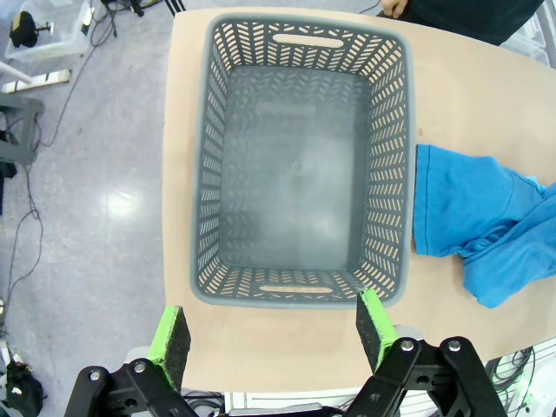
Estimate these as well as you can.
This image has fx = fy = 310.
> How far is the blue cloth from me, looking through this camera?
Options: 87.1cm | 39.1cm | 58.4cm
39.1cm
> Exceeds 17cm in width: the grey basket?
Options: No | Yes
Yes
